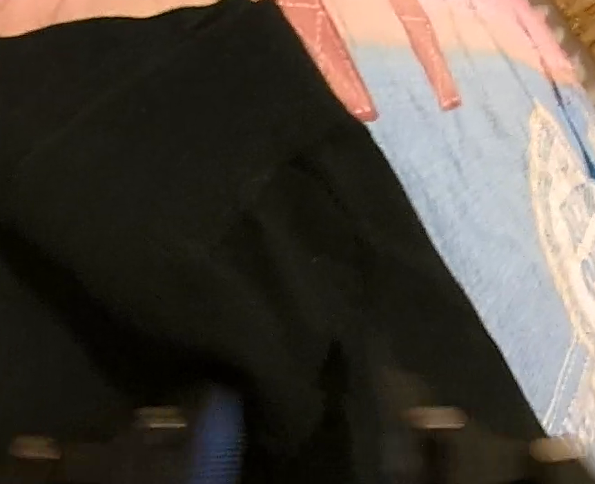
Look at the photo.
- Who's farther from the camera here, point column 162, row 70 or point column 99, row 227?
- point column 162, row 70
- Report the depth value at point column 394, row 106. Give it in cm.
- around 21.8 centimeters
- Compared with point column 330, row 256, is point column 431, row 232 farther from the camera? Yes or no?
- yes
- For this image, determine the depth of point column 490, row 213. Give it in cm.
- around 25.2 centimeters
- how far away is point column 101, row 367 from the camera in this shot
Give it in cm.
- around 9.7 centimeters
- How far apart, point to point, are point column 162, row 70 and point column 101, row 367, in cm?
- around 9.3 centimeters
